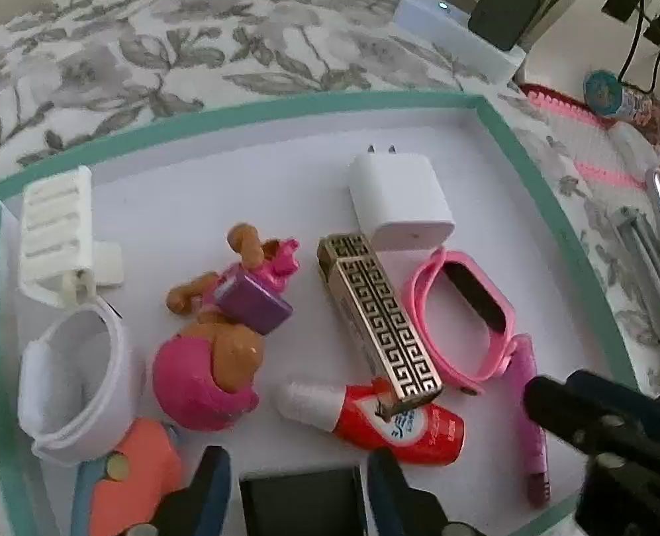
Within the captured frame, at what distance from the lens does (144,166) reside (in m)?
0.197

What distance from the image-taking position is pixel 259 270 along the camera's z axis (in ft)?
0.472

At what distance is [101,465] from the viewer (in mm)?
117

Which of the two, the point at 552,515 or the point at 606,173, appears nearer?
the point at 552,515

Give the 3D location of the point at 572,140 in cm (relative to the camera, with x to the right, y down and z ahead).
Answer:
(22.7, -13.2, 32.4)

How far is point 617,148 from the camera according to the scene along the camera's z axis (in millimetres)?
357

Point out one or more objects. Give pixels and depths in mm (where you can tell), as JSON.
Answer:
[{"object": "white charger", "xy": [403, 197], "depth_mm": 186}, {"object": "gold patterned lighter", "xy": [380, 323], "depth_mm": 154}, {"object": "pink watch band", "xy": [463, 316]}, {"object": "pink tube", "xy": [526, 427]}, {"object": "red-and-white tube", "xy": [381, 427], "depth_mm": 143}]

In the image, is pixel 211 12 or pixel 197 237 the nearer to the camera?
pixel 197 237

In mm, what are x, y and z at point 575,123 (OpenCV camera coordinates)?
(249, -160, 344)

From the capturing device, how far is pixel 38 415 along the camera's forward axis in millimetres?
107

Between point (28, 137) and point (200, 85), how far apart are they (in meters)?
0.117

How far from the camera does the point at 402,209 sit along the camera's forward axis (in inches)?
7.18

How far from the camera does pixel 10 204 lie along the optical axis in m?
0.164

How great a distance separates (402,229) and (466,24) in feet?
0.820

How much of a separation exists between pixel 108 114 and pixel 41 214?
122 mm

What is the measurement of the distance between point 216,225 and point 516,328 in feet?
0.531

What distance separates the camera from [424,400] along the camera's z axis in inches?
5.62

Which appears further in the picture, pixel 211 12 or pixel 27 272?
pixel 211 12
